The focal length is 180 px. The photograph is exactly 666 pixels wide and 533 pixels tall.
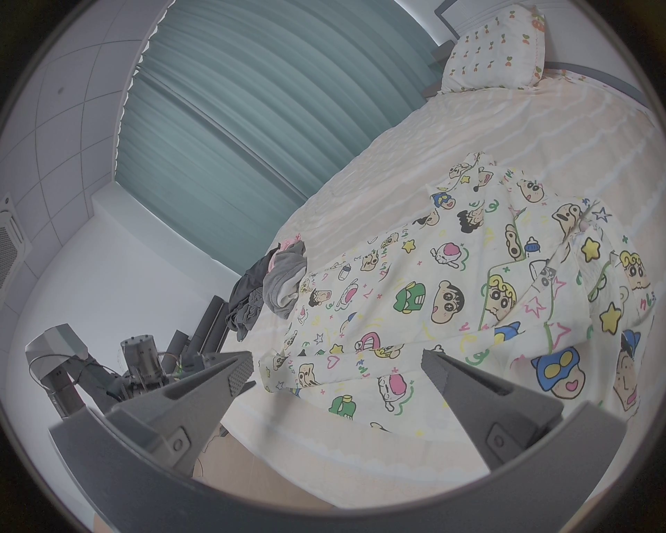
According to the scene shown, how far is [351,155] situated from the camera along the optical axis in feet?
4.392

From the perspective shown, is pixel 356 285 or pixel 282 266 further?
pixel 282 266

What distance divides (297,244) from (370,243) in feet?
1.332

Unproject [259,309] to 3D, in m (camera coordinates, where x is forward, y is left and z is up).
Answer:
(0.705, 0.302, -0.175)

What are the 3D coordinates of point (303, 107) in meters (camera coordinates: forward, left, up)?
(1.085, 0.220, 1.216)

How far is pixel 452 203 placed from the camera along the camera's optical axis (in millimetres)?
254

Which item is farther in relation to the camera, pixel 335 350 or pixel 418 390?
pixel 335 350

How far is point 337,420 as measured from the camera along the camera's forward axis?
0.197 metres

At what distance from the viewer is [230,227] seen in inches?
75.92

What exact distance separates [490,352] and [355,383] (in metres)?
0.166

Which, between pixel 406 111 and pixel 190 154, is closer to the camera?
pixel 406 111

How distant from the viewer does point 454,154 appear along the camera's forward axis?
32.5cm

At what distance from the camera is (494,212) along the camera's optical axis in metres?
0.170

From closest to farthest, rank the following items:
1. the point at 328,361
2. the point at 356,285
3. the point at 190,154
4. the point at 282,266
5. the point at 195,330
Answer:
the point at 328,361 → the point at 356,285 → the point at 282,266 → the point at 190,154 → the point at 195,330

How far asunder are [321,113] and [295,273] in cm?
132.1

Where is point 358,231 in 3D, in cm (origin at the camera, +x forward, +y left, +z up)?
(46.0, -6.8, 9.2)

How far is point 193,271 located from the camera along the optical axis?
2.065 metres

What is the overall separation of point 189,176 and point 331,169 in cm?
150.9

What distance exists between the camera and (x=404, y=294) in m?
0.245

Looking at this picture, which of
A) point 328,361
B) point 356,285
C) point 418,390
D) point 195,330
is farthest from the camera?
point 195,330

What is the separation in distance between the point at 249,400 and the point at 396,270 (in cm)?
46.7

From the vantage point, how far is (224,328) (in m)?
1.988

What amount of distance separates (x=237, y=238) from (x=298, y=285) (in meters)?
1.883
